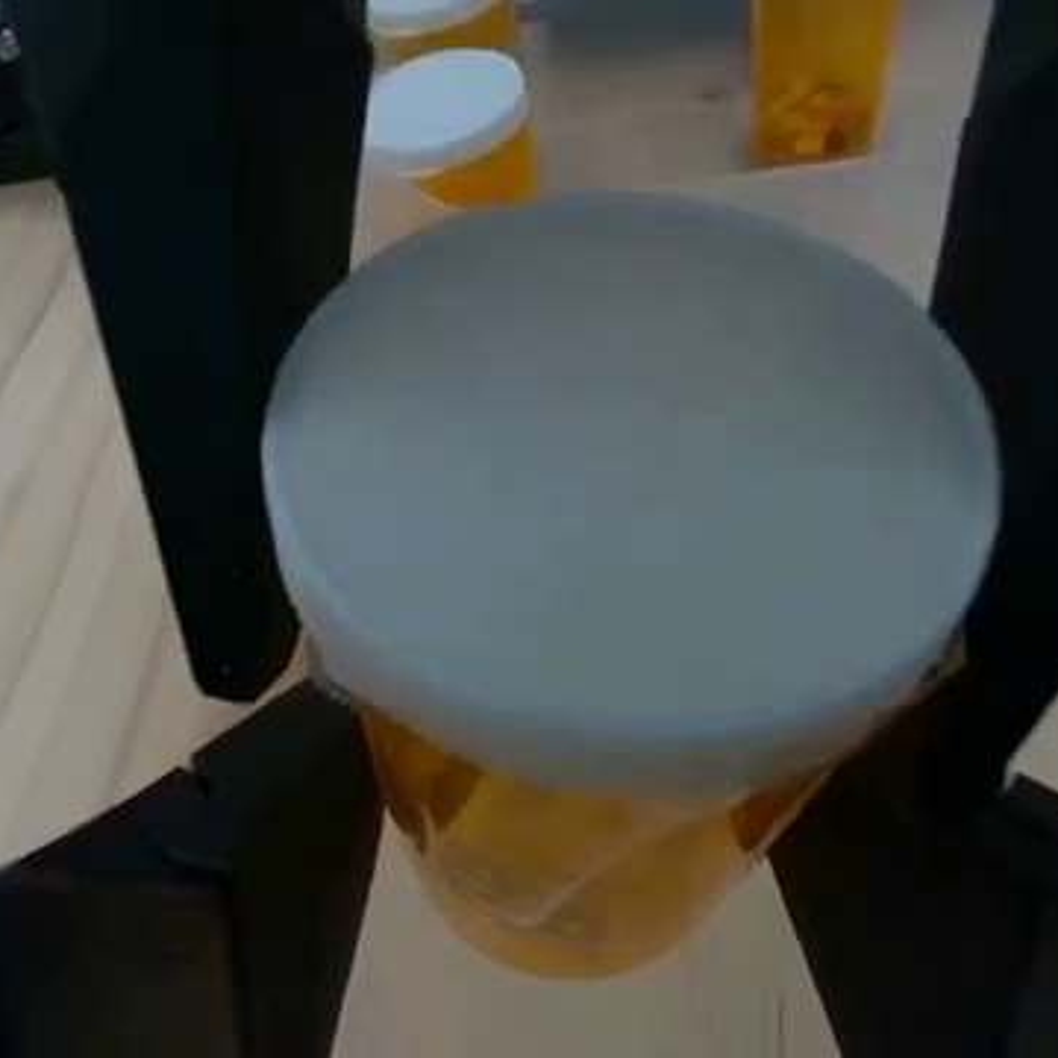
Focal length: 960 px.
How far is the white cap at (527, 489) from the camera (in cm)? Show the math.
True span ~ 4.6 cm
Opposite edges: (265, 482), (996, 504)
Span in the image = sqrt((996 - 265)**2 + (504 - 482)**2) = 731 px
Depth = focal length * true span / span in the image = 960 * 4.6 / 731 = 6.0 cm
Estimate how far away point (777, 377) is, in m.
0.065
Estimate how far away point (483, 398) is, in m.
0.065
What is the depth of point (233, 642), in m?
0.076
